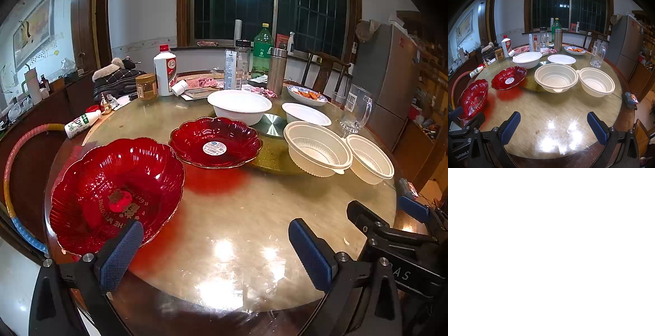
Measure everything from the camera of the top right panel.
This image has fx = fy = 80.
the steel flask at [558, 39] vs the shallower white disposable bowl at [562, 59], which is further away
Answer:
the steel flask
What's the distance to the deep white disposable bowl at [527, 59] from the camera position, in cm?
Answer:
41.4 cm
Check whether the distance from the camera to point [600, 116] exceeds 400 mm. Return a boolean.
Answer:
false
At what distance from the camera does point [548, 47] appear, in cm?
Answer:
66.4 cm
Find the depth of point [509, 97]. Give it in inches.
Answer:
11.0 in
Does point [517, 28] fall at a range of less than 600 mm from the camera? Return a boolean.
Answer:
false
